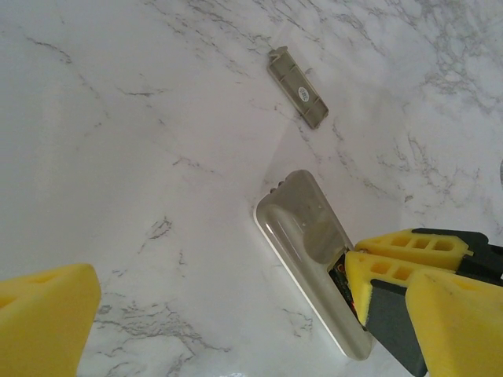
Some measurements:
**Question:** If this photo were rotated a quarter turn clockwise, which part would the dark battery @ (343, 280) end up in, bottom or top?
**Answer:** Bottom.

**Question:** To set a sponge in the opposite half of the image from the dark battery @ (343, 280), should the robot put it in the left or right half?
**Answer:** Left.

